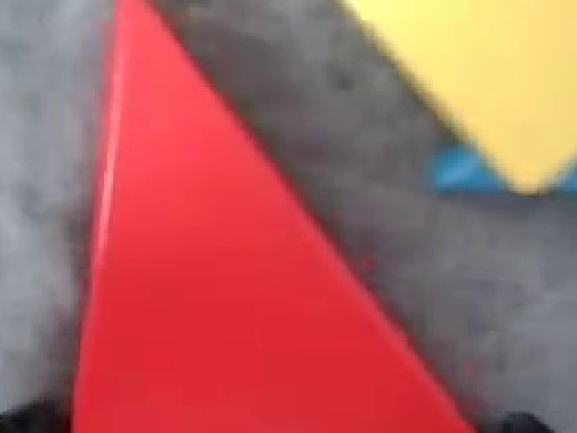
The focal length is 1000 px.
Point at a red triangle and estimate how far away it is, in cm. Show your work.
Pixel: (265, 429)
Edge pixels: (79, 373), (459, 411)
Apparent size = √((459 - 79)² + (411 - 373)²) = 382 px
Physical size ≈ 4.2 cm
Depth = focal length × physical size / apparent size = 1000 × 4.2 / 382 = 11.0 cm
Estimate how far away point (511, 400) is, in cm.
11.7
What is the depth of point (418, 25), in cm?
8.7
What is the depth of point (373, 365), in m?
0.107
